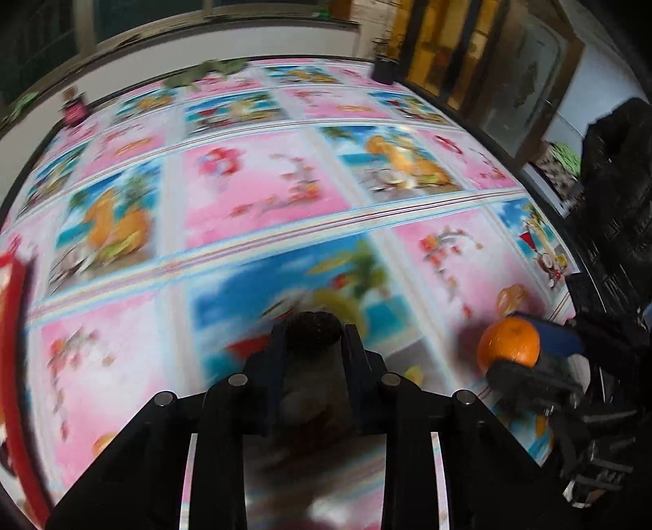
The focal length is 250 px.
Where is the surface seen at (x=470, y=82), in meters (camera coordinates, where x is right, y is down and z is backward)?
(1.015, -1.188, -1.046)

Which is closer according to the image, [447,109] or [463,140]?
[463,140]

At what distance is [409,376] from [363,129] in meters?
0.264

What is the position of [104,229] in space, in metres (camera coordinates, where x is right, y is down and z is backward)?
(-0.175, -0.031, -0.154)

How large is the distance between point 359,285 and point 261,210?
87 mm

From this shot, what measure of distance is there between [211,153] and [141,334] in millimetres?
174

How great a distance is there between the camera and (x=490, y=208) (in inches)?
8.73

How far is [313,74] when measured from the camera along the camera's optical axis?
0.381 metres

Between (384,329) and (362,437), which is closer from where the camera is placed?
(362,437)

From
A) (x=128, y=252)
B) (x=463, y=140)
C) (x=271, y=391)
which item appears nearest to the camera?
(x=271, y=391)

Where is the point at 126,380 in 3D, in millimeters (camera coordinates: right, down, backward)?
(-108, 65, -104)

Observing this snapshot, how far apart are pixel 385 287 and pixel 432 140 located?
25.2cm

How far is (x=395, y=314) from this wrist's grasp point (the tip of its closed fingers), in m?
0.054

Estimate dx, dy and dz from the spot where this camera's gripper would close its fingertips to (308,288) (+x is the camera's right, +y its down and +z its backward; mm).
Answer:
(-3, -22, -19)

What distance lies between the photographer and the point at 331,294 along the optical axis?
14.9 cm

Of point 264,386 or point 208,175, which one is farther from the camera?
point 208,175

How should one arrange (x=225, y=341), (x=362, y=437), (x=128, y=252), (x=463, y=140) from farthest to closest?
(x=463, y=140), (x=128, y=252), (x=225, y=341), (x=362, y=437)

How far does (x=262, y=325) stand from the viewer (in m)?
0.134

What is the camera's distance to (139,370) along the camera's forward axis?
109 millimetres

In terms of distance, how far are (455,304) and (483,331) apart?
0.030 m

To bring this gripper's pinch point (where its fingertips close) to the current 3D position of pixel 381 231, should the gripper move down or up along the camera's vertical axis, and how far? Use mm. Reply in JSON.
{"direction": "up", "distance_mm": 61}

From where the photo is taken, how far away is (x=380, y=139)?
0.257 m

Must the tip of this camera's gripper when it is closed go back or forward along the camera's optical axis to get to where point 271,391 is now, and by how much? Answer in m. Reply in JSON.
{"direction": "back", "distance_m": 0.057}

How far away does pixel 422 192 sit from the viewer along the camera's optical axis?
0.700 feet

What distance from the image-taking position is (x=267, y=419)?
0.064 meters

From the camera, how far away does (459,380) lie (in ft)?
0.413

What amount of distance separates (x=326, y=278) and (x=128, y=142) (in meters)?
0.298
